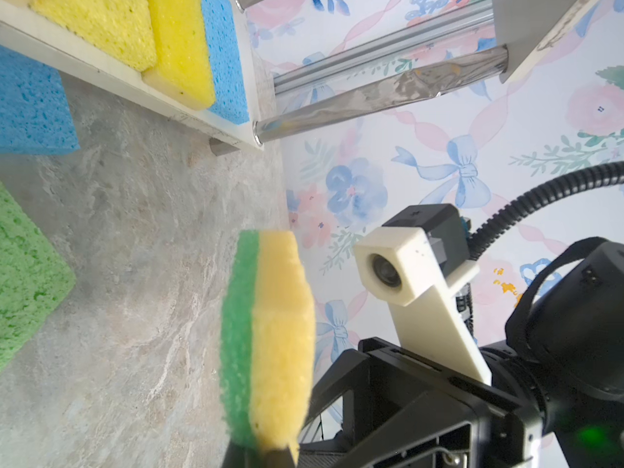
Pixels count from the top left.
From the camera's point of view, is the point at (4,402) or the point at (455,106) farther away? It's the point at (455,106).
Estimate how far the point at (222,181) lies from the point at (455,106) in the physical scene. Just about 21.4 inches.
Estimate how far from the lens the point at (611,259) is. The camera is 7.5 inches from the point at (611,259).
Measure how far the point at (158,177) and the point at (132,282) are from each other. They're about 4.3 inches apart.
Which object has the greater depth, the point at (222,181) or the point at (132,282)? That's the point at (222,181).
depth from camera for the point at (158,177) 12.5 inches or so.
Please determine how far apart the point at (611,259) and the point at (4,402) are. I'd say 12.9 inches.
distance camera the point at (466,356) The camera is 7.1 inches from the point at (466,356).
